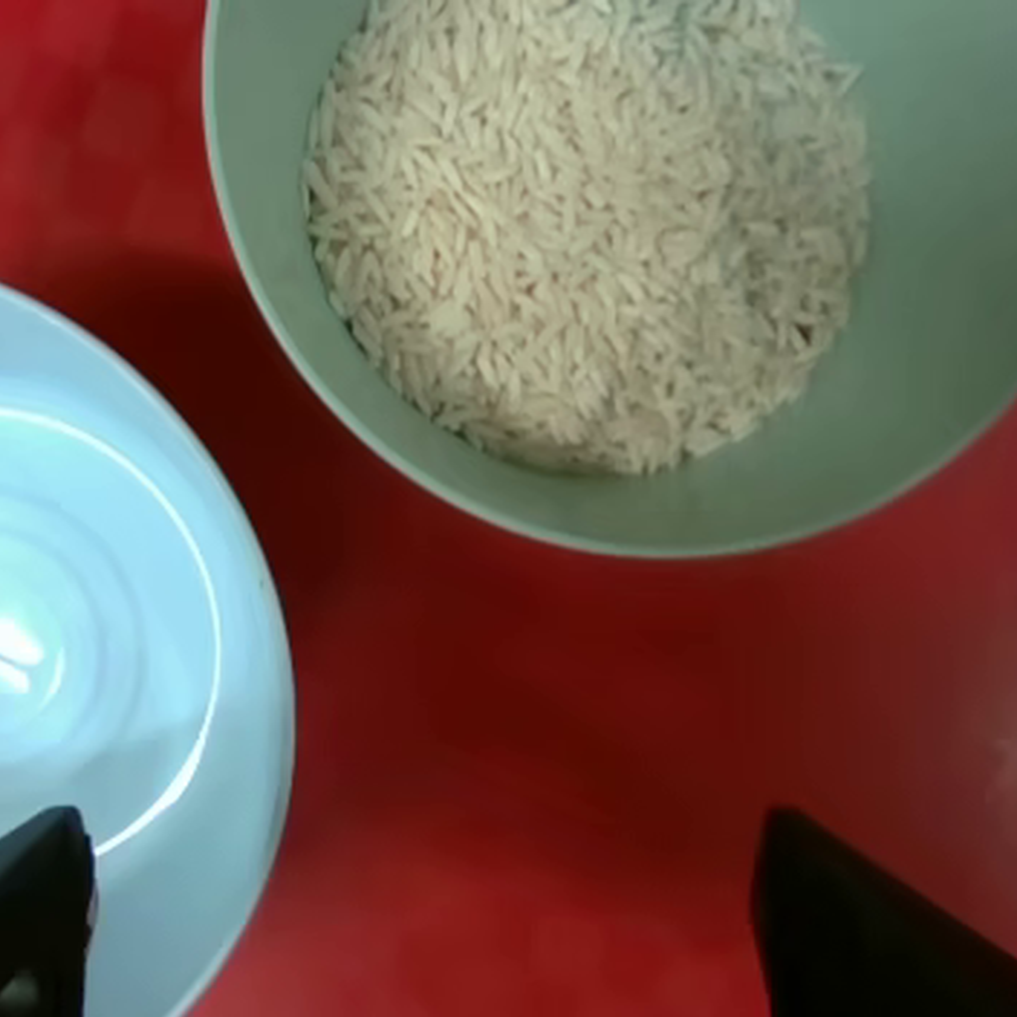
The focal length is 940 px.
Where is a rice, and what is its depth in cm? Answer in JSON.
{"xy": [587, 169], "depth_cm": 15.0}
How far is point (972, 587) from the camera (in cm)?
17.5
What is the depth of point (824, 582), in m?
0.173
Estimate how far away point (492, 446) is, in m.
0.151
